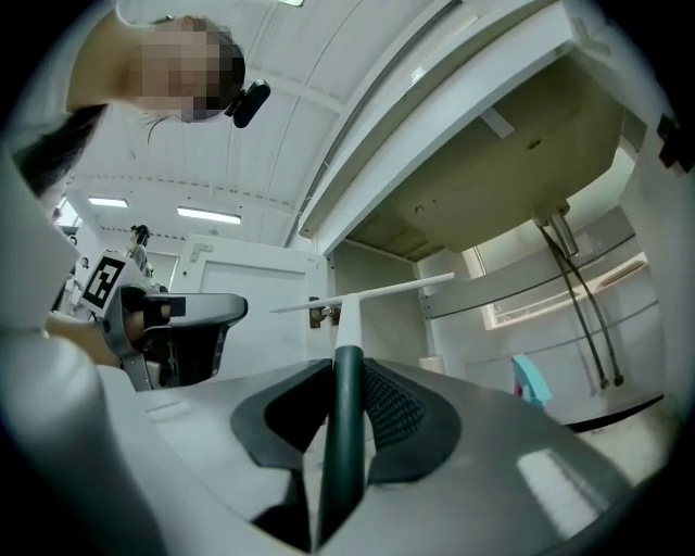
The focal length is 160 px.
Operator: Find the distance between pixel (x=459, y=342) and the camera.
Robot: Roughly 48.1 centimeters
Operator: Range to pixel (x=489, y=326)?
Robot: Roughly 42.6 centimeters
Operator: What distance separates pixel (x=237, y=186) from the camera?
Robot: Roughly 220.9 centimeters
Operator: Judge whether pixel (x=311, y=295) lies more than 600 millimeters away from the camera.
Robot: No
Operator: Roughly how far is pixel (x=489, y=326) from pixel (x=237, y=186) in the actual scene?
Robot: Roughly 336.0 centimeters
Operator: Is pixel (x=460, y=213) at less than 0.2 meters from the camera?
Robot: No
